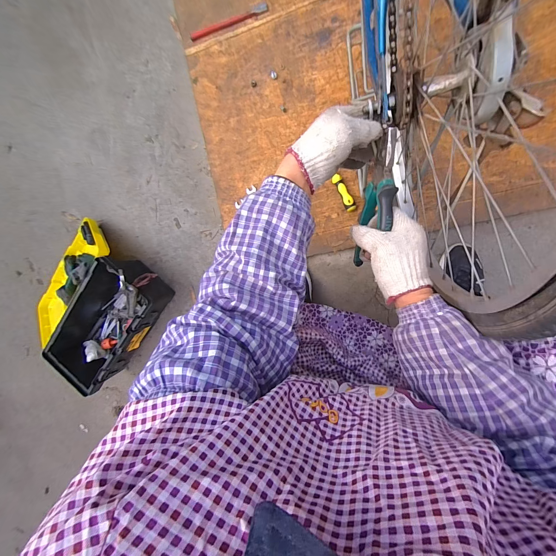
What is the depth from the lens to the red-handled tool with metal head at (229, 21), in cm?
74.7
